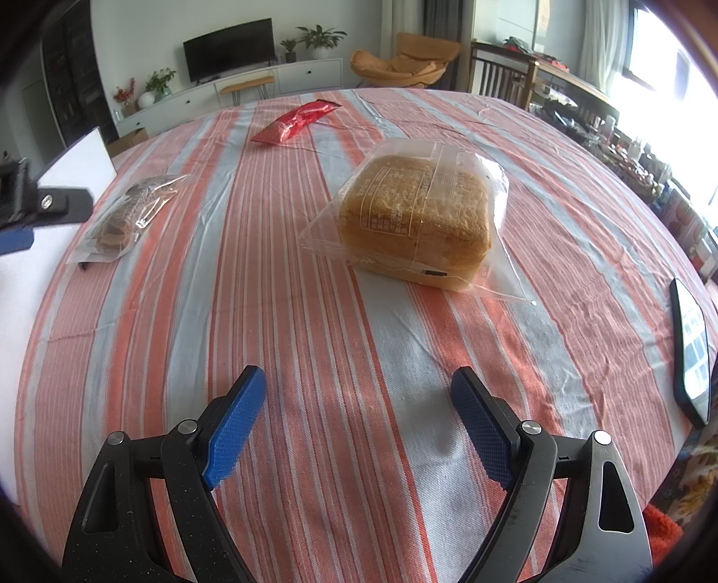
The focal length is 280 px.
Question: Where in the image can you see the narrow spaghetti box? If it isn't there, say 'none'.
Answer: none

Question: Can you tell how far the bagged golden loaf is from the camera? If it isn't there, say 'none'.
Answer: About 4.5 in.

